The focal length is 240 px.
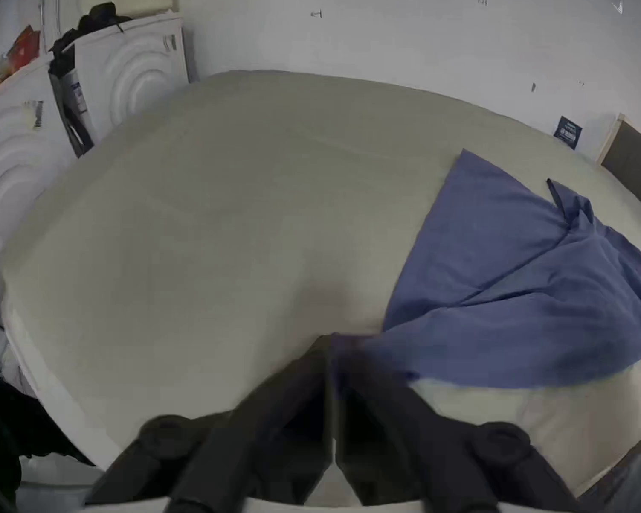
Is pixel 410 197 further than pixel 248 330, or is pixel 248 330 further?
pixel 410 197

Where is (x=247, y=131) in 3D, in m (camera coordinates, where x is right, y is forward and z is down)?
(-0.144, 0.408, -0.235)

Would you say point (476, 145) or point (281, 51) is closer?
point (476, 145)

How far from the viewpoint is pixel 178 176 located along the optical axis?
0.323 metres

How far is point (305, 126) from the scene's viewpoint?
418mm

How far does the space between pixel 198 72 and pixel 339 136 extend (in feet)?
3.654

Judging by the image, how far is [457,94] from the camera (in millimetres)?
757

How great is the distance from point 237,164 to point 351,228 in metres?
0.208

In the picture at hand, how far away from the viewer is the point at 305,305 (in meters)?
0.209

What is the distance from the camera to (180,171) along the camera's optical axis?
0.331 metres

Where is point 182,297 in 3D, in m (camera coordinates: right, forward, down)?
(-0.134, 0.211, 0.042)

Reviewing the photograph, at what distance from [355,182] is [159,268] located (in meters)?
0.260

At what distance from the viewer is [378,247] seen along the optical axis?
0.244 meters

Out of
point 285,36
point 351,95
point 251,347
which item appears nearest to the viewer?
point 251,347

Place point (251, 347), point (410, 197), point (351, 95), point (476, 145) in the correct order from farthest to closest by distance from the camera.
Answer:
point (351, 95) → point (476, 145) → point (410, 197) → point (251, 347)

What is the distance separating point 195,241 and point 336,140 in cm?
28.0

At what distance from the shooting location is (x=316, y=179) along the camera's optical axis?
31.1 centimetres

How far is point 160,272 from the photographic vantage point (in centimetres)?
22.5

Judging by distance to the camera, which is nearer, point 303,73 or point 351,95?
point 351,95

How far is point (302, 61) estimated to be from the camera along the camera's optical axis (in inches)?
32.01

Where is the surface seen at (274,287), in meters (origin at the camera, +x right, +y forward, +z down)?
(-0.042, 0.219, 0.028)

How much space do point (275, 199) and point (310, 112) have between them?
30.9cm

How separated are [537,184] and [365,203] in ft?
1.309
